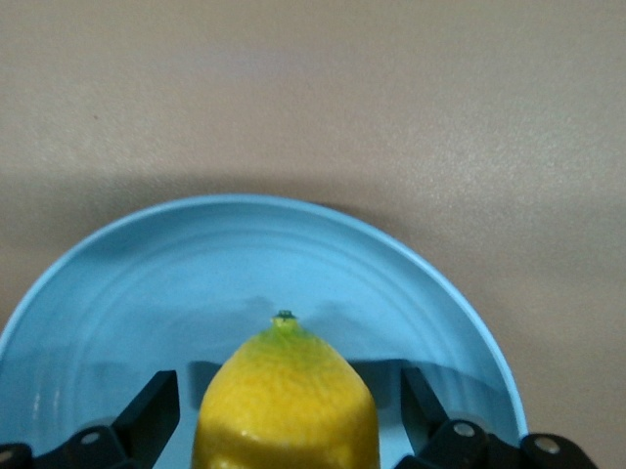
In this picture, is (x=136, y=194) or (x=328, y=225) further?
(x=136, y=194)

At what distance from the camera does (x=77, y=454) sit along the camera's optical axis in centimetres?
9.6

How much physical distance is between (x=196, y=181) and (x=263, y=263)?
4.4 centimetres

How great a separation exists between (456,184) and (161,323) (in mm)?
128

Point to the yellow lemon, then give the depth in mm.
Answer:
(285,406), 103 mm

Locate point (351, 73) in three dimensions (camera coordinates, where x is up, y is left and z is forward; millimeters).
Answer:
(62, -14, 143)

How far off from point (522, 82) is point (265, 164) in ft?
0.332

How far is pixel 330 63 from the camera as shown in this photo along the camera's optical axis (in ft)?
0.469

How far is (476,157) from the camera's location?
14.3 centimetres

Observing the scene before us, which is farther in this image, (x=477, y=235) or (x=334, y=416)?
(x=477, y=235)

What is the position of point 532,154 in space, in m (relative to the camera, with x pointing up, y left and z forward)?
(0.031, -0.082, 0.142)

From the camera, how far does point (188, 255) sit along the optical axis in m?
0.142

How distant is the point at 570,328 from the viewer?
0.489 feet

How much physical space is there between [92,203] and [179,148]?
0.044 metres

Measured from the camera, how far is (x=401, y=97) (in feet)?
0.468

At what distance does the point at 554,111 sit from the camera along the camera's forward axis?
140 mm

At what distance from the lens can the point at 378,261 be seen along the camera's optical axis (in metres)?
0.134
